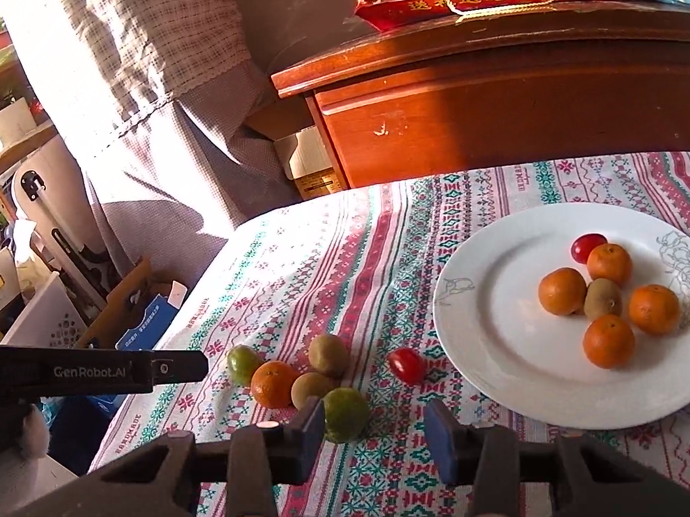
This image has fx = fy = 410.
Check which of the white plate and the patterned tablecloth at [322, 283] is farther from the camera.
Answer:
the patterned tablecloth
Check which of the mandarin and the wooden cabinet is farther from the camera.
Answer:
the wooden cabinet
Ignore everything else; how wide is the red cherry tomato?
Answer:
2.6 centimeters
